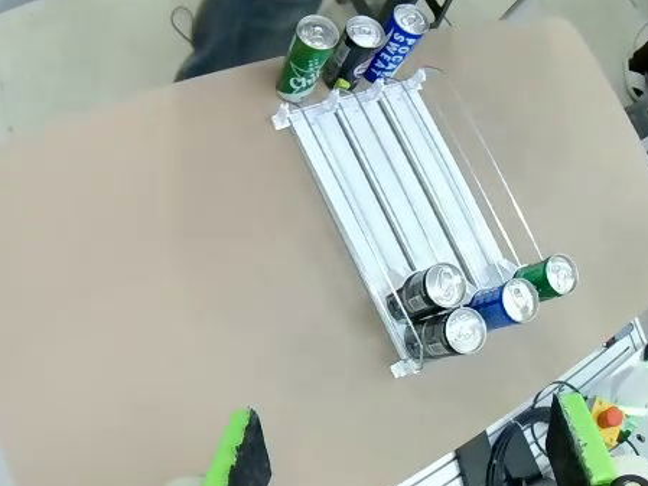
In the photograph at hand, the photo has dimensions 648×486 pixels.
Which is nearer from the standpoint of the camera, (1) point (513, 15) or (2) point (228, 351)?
(2) point (228, 351)

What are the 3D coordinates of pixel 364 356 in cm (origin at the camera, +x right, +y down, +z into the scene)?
(5.0, 14.2, 64.2)

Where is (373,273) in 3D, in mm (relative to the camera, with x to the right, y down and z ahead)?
(62, 39, 666)

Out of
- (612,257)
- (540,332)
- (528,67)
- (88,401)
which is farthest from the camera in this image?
(528,67)

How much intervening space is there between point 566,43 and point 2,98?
1.616 m

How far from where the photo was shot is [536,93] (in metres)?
0.856

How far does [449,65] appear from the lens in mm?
809

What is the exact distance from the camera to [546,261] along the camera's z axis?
0.593 m

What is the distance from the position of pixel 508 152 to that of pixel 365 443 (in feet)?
1.646

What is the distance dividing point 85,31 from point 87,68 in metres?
0.164

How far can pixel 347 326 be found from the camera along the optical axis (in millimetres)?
646

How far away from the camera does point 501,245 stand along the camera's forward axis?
0.745 metres

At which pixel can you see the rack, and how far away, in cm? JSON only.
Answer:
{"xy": [397, 162], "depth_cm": 72.3}

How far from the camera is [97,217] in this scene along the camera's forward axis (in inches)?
23.37

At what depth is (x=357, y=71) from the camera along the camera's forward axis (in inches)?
27.24

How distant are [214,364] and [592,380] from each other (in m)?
0.739

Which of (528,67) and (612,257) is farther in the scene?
(528,67)

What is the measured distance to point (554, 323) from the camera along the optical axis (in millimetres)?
739
